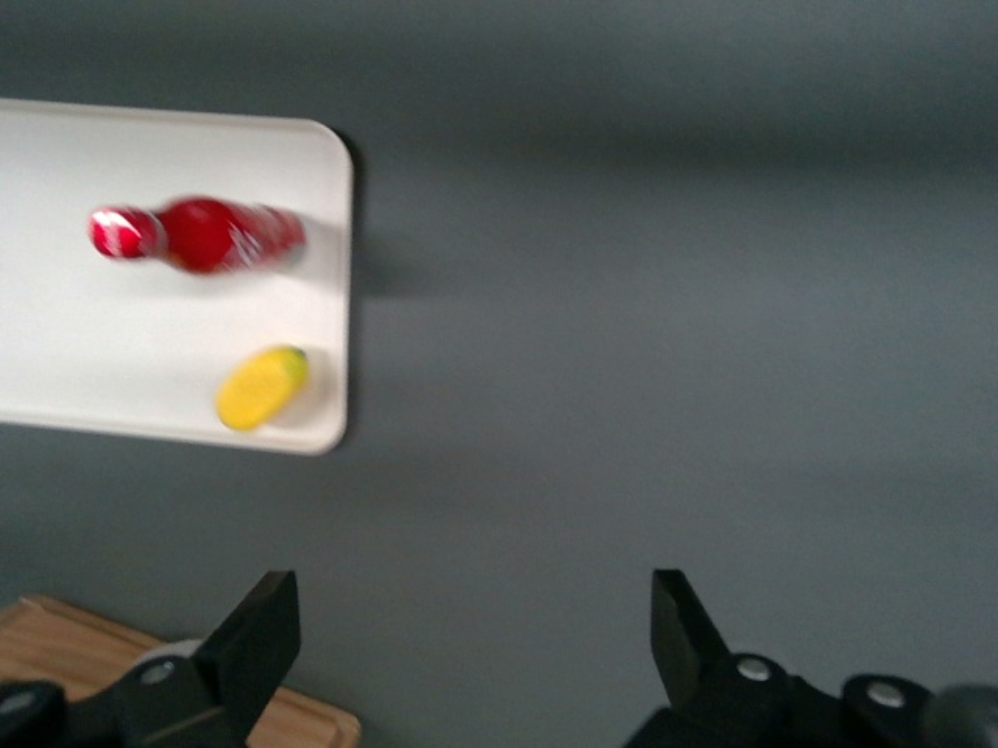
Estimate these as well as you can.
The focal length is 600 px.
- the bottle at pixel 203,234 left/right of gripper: Left
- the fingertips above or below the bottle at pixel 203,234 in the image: Below
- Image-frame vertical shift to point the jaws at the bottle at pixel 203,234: Up
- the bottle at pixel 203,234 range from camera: 34.2 centimetres
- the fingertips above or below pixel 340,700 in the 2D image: Above
